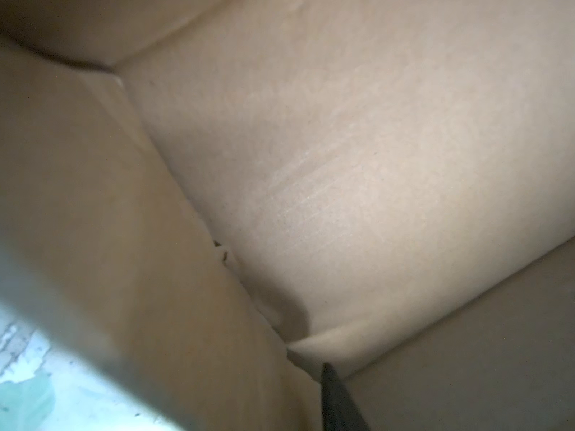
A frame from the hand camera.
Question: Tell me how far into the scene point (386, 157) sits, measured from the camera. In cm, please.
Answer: 7.7

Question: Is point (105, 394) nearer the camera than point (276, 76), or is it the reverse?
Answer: point (276, 76)

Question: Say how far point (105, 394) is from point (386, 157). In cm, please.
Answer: 14.5

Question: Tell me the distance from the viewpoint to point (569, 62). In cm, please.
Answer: 8.1

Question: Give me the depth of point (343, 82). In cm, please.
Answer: 6.9

